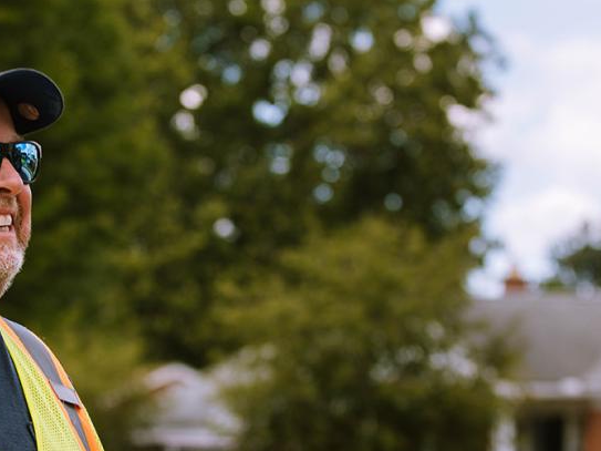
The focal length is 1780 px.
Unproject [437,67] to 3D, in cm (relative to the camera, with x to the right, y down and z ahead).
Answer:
(365, -423, 4822)

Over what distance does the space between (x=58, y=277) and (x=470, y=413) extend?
21.1 feet

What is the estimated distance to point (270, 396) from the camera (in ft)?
67.8

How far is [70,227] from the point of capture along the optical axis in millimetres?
23090

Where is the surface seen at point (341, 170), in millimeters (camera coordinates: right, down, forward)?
(1093, -1485, 48187)

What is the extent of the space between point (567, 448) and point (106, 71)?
1377 centimetres

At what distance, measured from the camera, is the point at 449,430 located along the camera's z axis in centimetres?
2103

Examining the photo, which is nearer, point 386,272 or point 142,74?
point 386,272

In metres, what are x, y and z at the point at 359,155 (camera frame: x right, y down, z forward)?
(1.57, -1.87, 48.18)

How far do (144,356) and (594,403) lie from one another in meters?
14.9

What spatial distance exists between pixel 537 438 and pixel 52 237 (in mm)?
15165

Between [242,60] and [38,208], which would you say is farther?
[242,60]

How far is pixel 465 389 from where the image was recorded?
68.4ft

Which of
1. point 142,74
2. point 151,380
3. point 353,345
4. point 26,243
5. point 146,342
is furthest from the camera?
point 146,342

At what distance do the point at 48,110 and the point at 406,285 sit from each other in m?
17.8

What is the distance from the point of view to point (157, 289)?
46.0m

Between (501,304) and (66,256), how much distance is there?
17561mm

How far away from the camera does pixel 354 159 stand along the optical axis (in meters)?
48.3

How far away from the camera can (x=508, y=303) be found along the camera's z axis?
39253mm

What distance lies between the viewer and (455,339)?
21.2m

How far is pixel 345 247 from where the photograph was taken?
839 inches

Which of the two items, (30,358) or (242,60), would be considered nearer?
(30,358)

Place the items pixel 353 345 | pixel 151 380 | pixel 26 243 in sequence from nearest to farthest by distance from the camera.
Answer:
pixel 26 243
pixel 353 345
pixel 151 380
